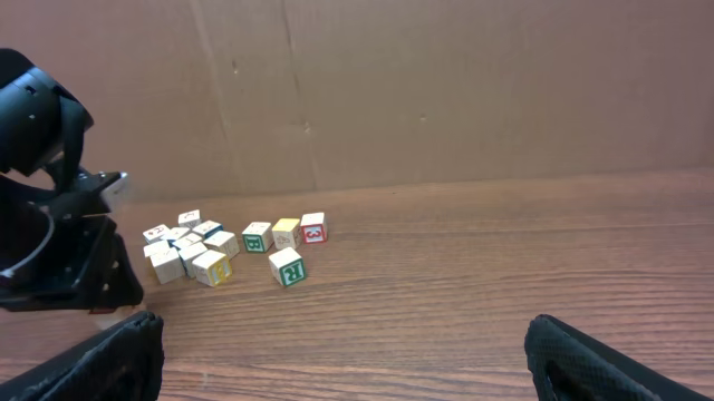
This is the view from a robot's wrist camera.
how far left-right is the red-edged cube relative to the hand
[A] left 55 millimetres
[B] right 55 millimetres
A
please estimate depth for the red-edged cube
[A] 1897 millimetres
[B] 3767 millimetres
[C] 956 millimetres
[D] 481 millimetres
D
